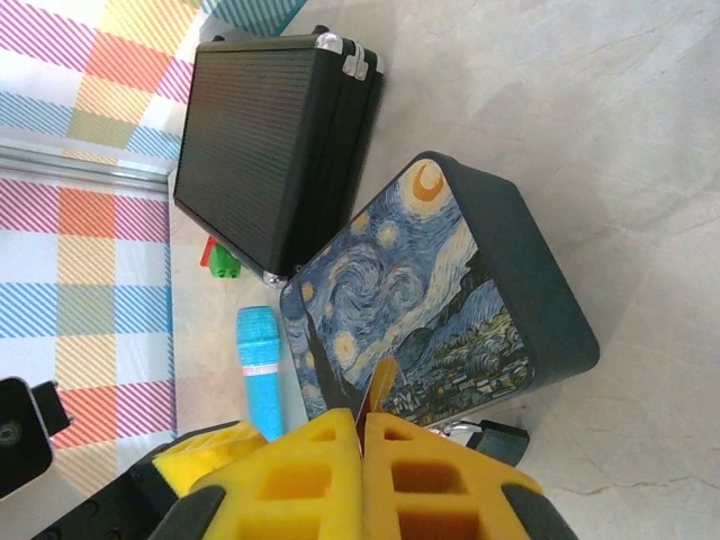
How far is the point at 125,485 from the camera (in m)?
0.190

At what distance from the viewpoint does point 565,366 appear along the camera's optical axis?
19.9 cm

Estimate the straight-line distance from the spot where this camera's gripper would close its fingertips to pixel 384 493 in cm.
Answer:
3.2

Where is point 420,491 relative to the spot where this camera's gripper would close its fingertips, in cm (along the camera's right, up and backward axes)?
(0.9, -0.1, 2.0)

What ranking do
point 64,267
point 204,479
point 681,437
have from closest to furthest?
point 204,479 → point 681,437 → point 64,267

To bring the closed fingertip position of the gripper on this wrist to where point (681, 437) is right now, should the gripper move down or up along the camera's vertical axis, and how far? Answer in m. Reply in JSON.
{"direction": "down", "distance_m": 0.041}

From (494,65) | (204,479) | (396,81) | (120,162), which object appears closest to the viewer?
(204,479)

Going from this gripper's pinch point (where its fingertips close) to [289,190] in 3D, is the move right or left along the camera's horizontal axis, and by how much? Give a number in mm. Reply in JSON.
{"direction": "left", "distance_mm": 53}

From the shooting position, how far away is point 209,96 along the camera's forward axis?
1.603ft

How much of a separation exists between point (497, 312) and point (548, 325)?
0.026 m

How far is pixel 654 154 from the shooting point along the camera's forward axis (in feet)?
0.706

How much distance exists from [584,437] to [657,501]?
0.129 feet

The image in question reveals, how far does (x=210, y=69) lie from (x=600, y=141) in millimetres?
420

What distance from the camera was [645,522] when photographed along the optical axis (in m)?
0.211

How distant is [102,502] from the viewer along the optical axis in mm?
180

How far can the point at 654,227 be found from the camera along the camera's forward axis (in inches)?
8.42

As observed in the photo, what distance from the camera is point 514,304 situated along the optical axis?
0.189 meters

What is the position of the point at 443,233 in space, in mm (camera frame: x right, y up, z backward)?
(44, 19, -218)

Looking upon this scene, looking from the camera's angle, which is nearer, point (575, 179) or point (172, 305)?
point (575, 179)

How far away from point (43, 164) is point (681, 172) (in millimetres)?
870

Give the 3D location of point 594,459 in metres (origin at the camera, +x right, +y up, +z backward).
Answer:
(0.126, -0.098, -0.229)

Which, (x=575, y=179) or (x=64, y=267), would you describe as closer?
(x=575, y=179)

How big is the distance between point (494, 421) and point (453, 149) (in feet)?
0.603

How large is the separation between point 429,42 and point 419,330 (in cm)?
23.0

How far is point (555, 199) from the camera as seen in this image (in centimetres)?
25.2

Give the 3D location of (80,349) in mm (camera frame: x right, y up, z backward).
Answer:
(-453, -128, -724)
